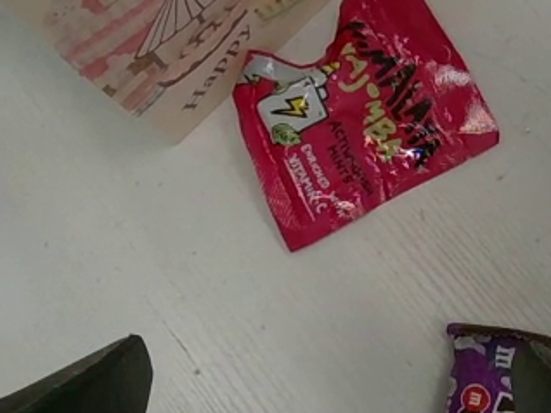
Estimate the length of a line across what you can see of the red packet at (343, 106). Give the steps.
Physical size ≈ 9.7 cm
Edges: (251, 156), (453, 47)
Apparent size = √((453 − 251)² + (156 − 47)²) = 230 px
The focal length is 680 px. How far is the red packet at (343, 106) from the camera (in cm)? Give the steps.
Depth = focal length × physical size ÷ apparent size = 680 × 9.7 ÷ 230 = 28.7 cm
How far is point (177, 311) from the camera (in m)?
0.30
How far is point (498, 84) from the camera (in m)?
0.30
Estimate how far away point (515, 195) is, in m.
0.30
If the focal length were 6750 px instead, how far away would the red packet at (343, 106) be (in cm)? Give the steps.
Depth = focal length × physical size ÷ apparent size = 6750 × 9.7 ÷ 230 = 284.7 cm
